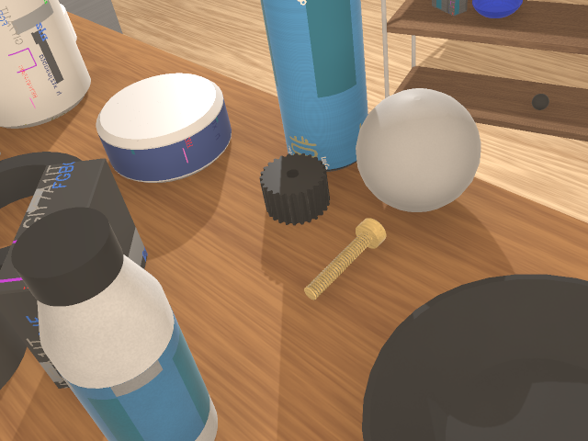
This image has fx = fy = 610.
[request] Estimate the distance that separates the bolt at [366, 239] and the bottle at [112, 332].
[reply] 160 millimeters
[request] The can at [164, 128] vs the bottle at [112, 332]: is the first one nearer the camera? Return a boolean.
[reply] False
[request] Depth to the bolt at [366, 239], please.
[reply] 318 millimeters
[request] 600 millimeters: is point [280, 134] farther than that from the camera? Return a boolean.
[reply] False
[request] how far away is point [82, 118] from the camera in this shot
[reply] 466 millimeters
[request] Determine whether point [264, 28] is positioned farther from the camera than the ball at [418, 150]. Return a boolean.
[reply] True
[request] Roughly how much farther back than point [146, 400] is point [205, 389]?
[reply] 39 millimeters
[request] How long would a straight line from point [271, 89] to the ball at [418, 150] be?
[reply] 1521 millimeters
